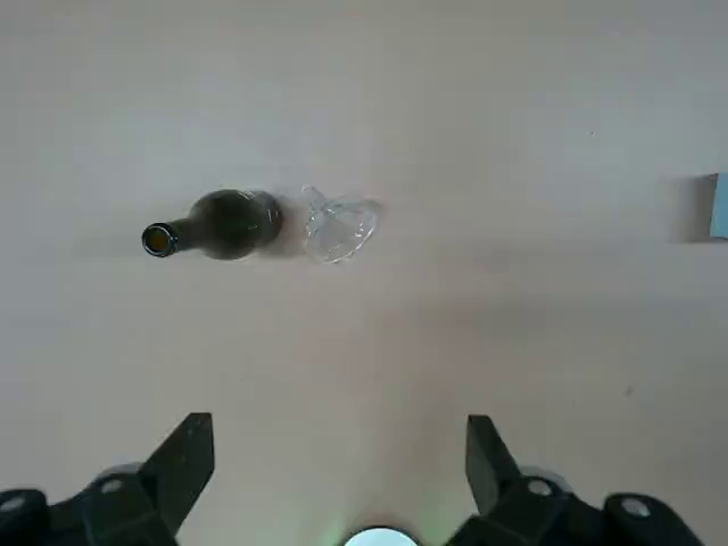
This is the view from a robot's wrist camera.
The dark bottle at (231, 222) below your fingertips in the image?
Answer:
No.
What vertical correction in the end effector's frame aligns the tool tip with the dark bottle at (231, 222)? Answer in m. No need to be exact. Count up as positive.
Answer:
0.07
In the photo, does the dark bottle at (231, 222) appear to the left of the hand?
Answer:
Yes.
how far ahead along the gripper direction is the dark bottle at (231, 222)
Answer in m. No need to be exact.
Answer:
0.35
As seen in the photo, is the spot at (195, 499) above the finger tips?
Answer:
No.
